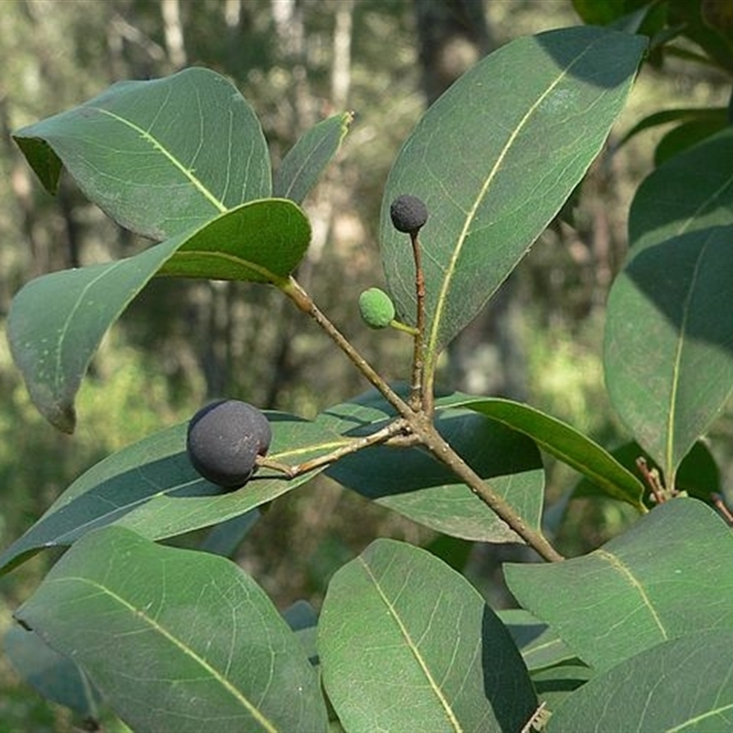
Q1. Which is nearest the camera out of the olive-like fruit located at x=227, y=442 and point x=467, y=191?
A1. The olive-like fruit located at x=227, y=442

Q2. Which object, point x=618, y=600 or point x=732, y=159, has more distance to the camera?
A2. Point x=732, y=159

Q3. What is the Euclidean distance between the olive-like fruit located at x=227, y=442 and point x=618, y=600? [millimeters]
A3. Roughly 65 millimetres

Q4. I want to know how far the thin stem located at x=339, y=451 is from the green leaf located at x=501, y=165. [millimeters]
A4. Roughly 68 millimetres

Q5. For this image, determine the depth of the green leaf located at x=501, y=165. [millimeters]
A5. Roughly 358 millimetres

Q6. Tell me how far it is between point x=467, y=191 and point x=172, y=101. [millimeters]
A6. Roughly 55 millimetres

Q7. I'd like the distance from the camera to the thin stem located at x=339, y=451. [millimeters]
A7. Roughly 321 millimetres

